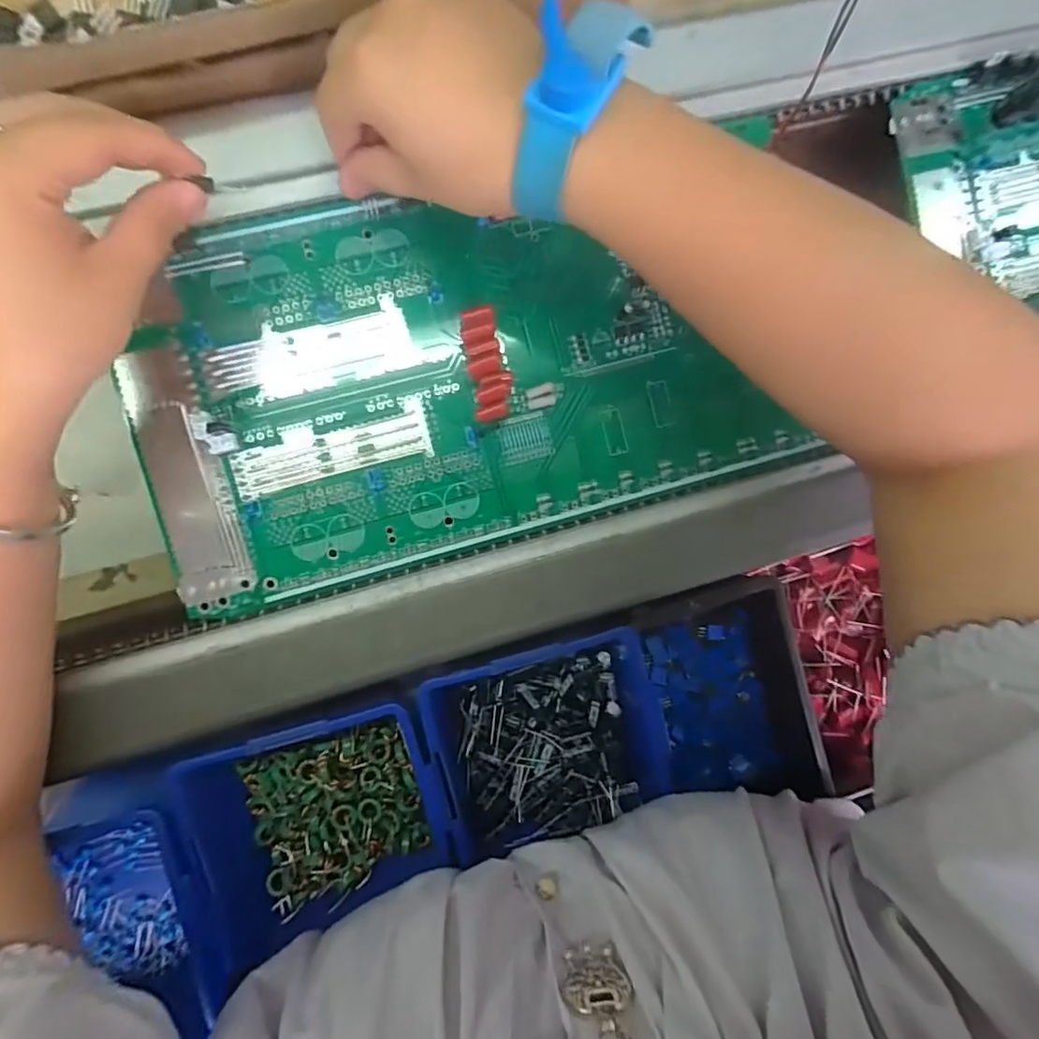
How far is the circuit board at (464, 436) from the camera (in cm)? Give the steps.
Edges: (187, 612), (814, 435)
Actual size ≈ 33.3 cm
Apparent size = √((814 - 187)² + (612 - 435)²) = 652 px
Focal length ≈ 560 px
Distance from the camera = focal length × actual size / apparent size = 560 × 33.3 / 652 = 28.6 cm
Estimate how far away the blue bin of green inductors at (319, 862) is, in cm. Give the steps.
Edges: (200, 888), (452, 817)
Actual size ≈ 14.0 cm
Apparent size = √((452 - 200)² + (888 - 817)²) = 262 px
Distance from the camera = focal length × actual size / apparent size = 560 × 14.0 / 262 = 29.9 cm
